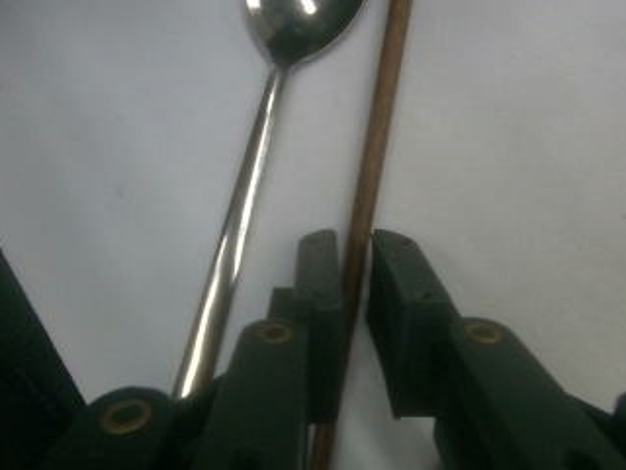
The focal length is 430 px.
Tell me the distance from the viewpoint to the spoon at (245, 206). (in centimetres) 11.6
whats closer to the camera the spot at pixel (114, 384) or the spot at pixel (450, 410) spot at pixel (450, 410)
What's the distance from my viewpoint to the brown chopstick at (372, 167), in centimetres? 11.6
Determine whether the spot at pixel (288, 416) is located at a distance greater than 2 cm from the camera. Yes or no? yes
Give the 3D distance separating the spot at pixel (100, 134) and the brown chopstick at (372, 167). (in centimetres) 7.7
the spot at pixel (196, 206) further than 6 cm from cam
Yes or no? yes
